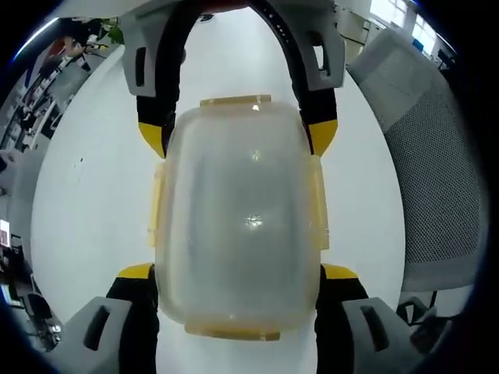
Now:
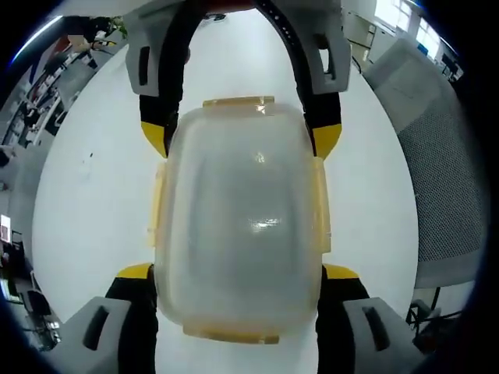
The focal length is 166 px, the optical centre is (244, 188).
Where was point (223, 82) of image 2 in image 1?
[216, 82]
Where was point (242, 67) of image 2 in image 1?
[236, 66]
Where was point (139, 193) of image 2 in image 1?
[135, 193]
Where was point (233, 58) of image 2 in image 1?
[228, 57]
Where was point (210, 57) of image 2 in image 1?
[206, 57]
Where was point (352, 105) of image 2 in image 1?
[349, 102]
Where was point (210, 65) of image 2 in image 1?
[205, 65]
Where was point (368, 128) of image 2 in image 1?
[364, 126]
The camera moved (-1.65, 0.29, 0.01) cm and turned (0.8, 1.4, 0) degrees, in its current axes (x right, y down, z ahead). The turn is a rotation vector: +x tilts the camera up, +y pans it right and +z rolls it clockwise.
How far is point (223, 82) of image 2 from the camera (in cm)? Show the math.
Same point in image 1: (216, 82)
Lens distortion: too large to triangulate
Estimated depth ≈ 23.7 cm
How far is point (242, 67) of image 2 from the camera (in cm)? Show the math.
Same point in image 1: (236, 66)
Lens distortion: too large to triangulate
Estimated depth ≈ 24.9 cm
